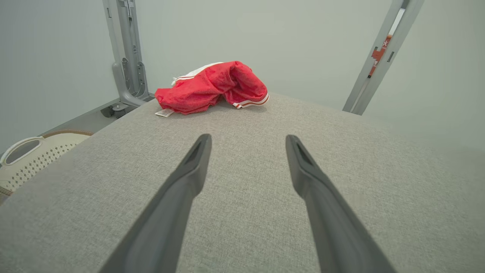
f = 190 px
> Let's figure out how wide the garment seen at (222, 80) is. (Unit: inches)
about 3.0 inches
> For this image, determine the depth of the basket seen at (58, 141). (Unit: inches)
about 22.3 inches
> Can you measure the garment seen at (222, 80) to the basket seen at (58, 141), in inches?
about 24.0 inches
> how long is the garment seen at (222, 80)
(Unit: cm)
about 19.3 centimetres
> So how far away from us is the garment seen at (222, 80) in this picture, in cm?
about 33.0 centimetres
